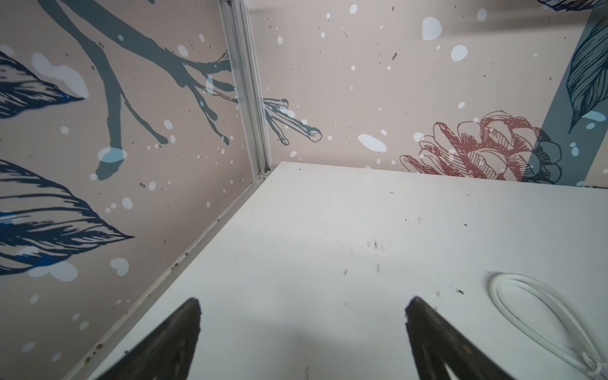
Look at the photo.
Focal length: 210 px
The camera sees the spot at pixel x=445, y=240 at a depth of 289 mm.
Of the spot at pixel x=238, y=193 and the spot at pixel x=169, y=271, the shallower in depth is the spot at pixel x=169, y=271.
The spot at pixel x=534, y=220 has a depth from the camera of 306 mm.
